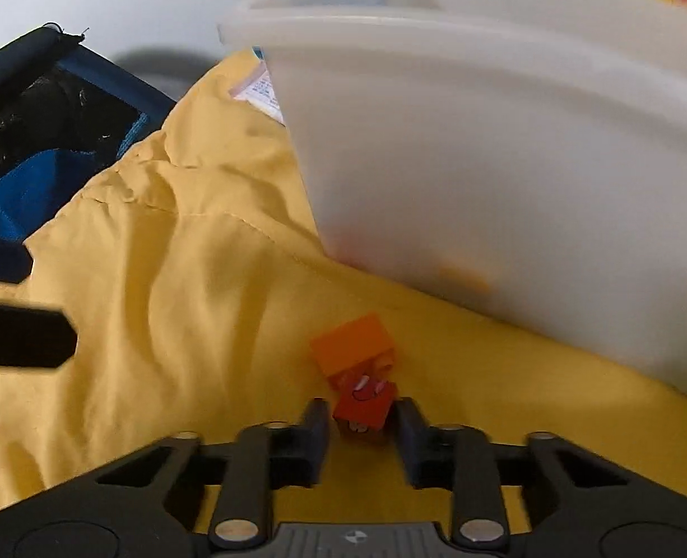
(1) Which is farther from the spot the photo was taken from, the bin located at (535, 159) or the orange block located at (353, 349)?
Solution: The orange block
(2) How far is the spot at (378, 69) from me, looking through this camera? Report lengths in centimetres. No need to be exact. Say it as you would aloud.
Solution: Eleven centimetres
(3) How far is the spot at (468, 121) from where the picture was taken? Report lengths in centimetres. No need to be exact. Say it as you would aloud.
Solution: Eleven centimetres
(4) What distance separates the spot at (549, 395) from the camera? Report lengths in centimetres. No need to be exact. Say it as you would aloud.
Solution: Fourteen centimetres
